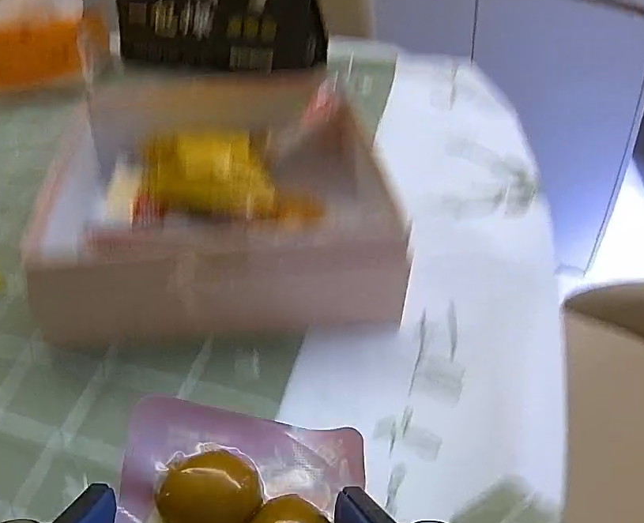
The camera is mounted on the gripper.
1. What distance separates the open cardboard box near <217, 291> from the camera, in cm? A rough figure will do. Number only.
29
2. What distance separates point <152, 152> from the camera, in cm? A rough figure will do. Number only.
39
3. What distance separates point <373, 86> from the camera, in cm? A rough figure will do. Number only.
57
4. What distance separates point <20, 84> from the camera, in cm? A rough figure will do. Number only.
56
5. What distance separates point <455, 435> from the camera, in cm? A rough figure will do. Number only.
26
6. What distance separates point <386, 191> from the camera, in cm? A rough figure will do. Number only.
31
